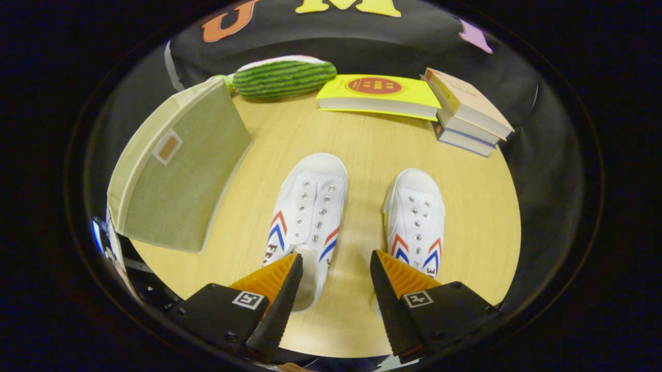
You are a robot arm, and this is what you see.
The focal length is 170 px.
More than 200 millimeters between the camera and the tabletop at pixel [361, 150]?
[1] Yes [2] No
1
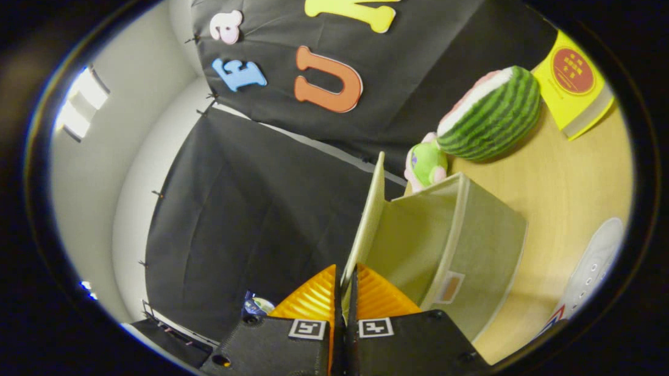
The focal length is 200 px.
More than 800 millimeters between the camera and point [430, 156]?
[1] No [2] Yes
1
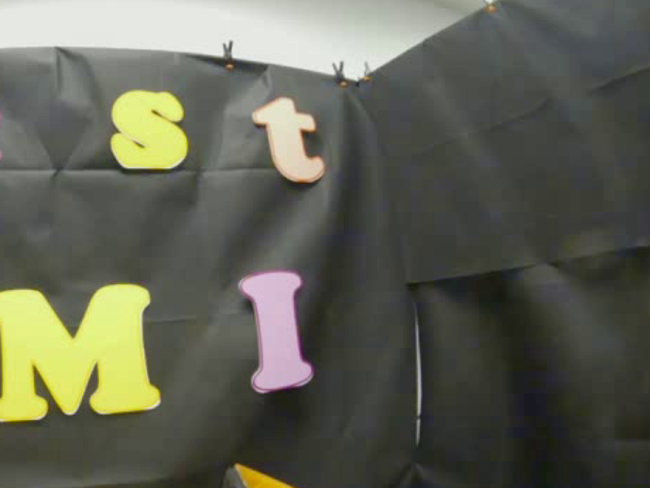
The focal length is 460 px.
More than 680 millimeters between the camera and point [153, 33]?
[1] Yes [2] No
1
